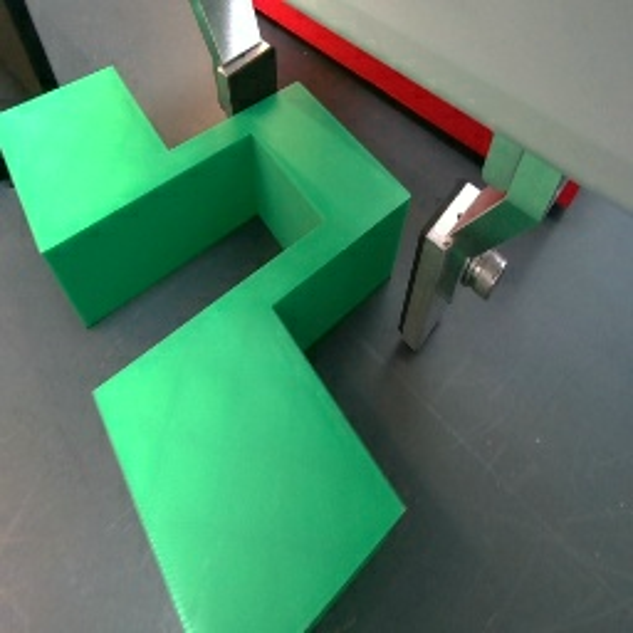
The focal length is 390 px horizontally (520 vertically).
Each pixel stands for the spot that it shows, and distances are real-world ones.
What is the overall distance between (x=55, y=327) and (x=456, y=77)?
13.7cm

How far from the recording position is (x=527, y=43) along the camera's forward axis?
5.6cm

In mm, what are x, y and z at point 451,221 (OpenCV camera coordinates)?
(41, -20, 111)

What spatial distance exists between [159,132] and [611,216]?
202mm

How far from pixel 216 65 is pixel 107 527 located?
128 mm

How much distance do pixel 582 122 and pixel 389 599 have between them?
0.091 metres

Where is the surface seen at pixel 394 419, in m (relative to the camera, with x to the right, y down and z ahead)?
(0.027, 0.025, 0.123)

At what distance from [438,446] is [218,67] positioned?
0.432 ft

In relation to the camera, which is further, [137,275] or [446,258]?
[137,275]

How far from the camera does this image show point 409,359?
0.132 m

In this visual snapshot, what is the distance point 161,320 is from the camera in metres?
0.136

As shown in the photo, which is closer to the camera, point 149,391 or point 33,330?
point 149,391

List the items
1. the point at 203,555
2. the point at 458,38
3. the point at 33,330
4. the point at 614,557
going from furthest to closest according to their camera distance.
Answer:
the point at 33,330
the point at 614,557
the point at 203,555
the point at 458,38

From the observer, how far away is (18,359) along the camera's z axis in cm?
12.8

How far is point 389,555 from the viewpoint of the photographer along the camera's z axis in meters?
0.105

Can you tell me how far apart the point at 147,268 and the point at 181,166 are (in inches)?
1.20

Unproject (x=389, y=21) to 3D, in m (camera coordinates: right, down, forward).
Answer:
(0.015, -0.041, 0.071)

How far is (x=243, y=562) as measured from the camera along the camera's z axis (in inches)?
3.32

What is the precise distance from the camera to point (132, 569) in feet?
0.334

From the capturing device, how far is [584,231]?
0.530ft

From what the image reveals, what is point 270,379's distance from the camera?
0.104 metres

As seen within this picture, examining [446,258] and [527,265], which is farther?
[527,265]

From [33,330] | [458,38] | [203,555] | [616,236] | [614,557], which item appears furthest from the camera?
[616,236]
